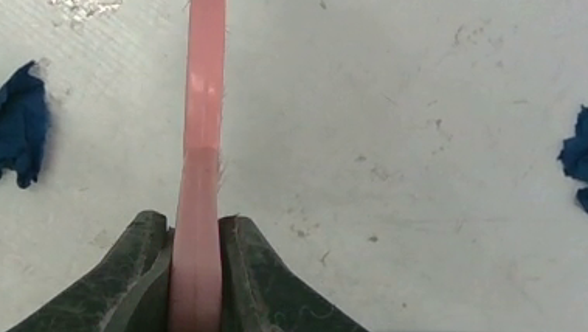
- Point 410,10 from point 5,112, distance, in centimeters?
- 22.4 cm
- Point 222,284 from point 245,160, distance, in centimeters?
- 24.9 cm
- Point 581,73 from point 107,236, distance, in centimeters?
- 28.3 cm
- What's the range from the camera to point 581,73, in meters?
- 0.407 m
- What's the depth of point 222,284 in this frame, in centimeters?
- 11.8 cm
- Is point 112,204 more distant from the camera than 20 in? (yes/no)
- no
